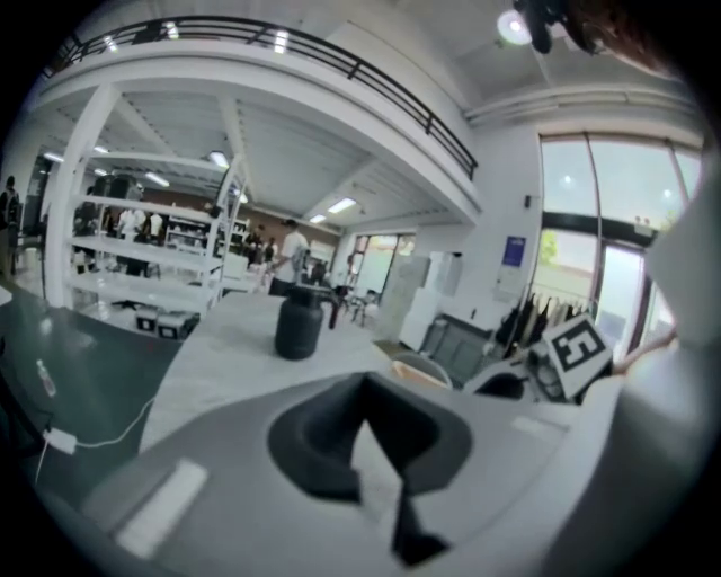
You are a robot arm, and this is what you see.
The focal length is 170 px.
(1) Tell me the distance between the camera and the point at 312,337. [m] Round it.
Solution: about 0.5 meters
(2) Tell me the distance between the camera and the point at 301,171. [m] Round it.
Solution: about 2.7 meters
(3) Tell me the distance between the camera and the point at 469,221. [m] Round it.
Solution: about 2.4 meters
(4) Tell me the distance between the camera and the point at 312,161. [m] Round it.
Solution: about 2.3 meters
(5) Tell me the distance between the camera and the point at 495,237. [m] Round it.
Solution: about 2.1 meters
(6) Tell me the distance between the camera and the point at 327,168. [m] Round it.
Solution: about 2.5 meters
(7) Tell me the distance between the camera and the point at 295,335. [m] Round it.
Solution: about 0.4 meters
